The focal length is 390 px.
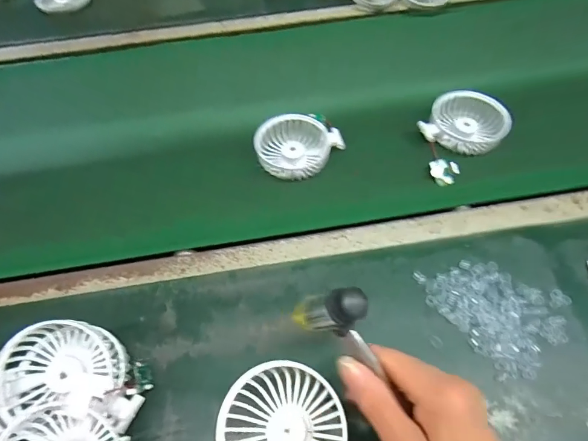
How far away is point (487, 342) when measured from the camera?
1.177 ft

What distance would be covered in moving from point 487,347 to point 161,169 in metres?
0.449

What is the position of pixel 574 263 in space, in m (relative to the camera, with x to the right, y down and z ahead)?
(0.287, 0.044, 0.404)

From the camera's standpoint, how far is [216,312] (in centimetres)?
38.1

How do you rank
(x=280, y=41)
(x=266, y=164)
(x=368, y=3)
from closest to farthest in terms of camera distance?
(x=266, y=164)
(x=280, y=41)
(x=368, y=3)

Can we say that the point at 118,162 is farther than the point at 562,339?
Yes

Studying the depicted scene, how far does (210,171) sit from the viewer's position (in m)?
0.579

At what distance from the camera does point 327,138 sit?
0.475m

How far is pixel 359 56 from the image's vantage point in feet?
2.109

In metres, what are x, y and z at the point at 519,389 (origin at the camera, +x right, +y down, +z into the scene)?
(0.196, 0.147, 0.342)

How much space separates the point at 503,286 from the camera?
38.8cm

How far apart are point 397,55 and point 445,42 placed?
0.280ft

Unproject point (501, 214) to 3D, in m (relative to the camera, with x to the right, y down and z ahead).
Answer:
(0.234, -0.006, 0.443)

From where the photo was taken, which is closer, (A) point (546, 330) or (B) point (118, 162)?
(A) point (546, 330)

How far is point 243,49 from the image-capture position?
1.936ft

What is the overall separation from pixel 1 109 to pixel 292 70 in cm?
43.3

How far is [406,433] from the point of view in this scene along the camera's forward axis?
9.09 inches

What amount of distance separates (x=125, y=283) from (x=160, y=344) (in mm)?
83

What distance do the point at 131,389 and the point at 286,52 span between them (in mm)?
509

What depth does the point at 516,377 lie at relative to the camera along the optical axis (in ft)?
1.134

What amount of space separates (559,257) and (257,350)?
12.75 inches

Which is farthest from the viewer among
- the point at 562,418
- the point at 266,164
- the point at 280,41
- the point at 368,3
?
the point at 368,3

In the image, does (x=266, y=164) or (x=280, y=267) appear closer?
(x=280, y=267)
